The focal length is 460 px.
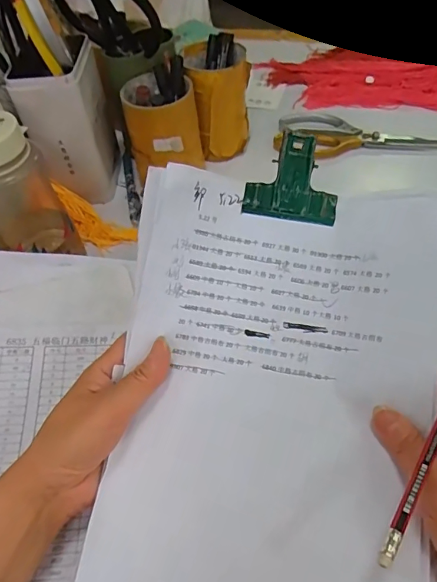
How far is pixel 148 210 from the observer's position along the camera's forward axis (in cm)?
32.5

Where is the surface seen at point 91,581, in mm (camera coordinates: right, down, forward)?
(-83, 189, 300)

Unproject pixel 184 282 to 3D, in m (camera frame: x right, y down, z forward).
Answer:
(-0.025, -0.007, 0.339)

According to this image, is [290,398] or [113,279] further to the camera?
[113,279]

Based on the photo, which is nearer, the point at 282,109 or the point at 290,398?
the point at 290,398

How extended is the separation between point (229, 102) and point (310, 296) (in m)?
0.325

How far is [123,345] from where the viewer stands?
1.102ft

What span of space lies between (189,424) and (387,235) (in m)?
0.193

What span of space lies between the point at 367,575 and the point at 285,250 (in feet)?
0.721

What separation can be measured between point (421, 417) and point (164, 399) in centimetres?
17.6

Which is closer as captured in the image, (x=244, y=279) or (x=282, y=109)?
(x=244, y=279)

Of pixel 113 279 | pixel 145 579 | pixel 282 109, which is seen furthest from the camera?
pixel 282 109

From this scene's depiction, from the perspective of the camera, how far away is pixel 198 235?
0.339m

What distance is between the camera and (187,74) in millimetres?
525

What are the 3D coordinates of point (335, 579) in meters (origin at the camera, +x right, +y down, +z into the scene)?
(0.074, 0.183, 0.291)

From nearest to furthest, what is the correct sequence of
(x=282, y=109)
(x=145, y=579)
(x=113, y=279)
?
(x=145, y=579) < (x=113, y=279) < (x=282, y=109)

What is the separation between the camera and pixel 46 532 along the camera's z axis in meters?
0.301

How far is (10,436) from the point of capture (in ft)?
1.264

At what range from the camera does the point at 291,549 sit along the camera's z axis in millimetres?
302

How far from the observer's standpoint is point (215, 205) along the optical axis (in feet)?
1.116

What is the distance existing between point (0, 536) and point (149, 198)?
234 millimetres

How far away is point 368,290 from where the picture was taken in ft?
1.068

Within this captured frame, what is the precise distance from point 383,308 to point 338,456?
4.18 inches
